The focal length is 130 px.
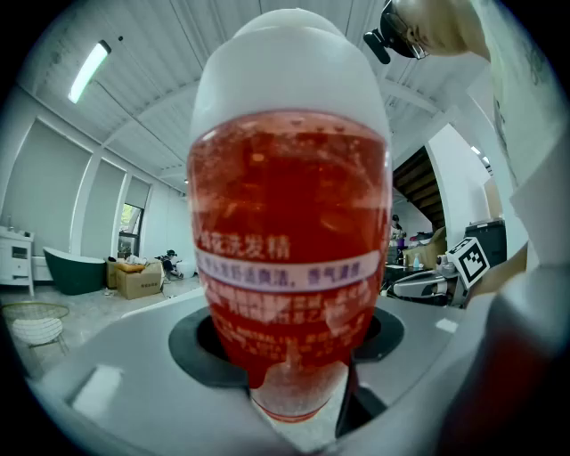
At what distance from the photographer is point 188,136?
1.70 meters

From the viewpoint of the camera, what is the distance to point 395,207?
3.78 meters

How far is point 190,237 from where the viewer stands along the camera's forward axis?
4003mm

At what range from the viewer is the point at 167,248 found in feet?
10.53

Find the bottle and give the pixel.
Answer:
(289, 259)

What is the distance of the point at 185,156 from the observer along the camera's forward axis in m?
2.19

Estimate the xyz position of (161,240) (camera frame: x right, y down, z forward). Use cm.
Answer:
(-358.2, 39.3, 301.8)

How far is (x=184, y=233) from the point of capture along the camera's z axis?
3878mm

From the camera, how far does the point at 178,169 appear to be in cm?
253.3

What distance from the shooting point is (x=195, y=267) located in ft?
11.26

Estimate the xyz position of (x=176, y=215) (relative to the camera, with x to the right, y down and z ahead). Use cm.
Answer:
(-347.4, -32.6, 354.7)
